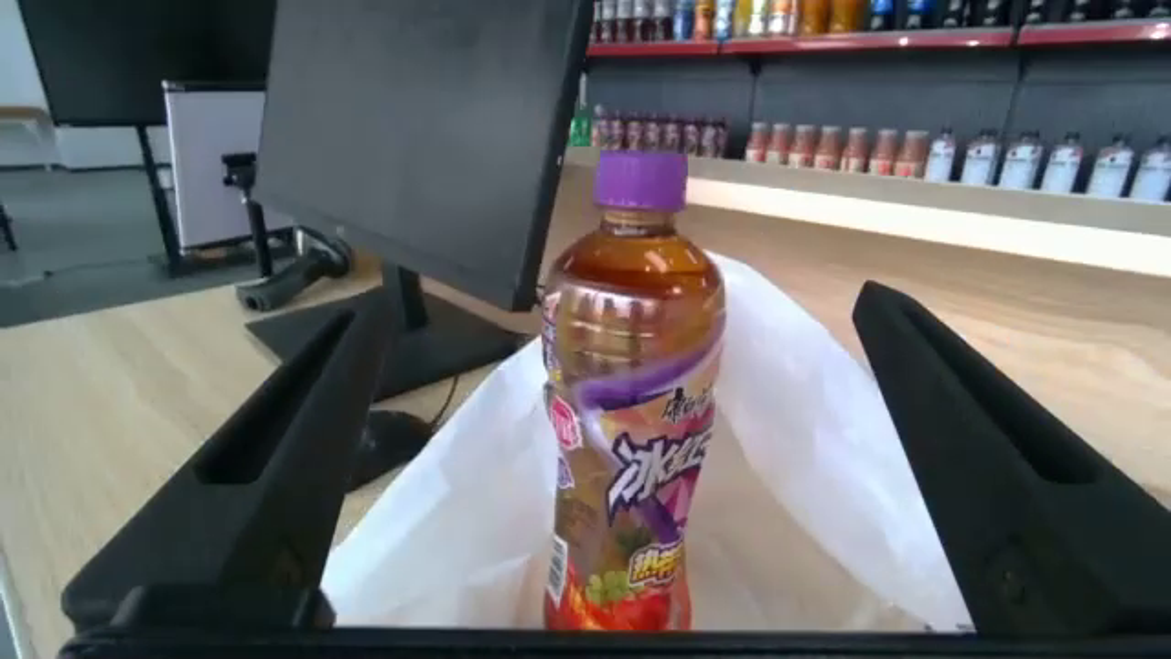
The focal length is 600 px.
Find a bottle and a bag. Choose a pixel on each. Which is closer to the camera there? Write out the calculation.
Bottle: pixel (630, 421), depth ≈ 19.4 cm
Bag: pixel (805, 458), depth ≈ 27.0 cm
Compare the depths: 19.4 < 27.0
Answer: bottle
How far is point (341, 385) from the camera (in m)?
0.097
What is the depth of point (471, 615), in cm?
24.5
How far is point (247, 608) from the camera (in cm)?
6.3
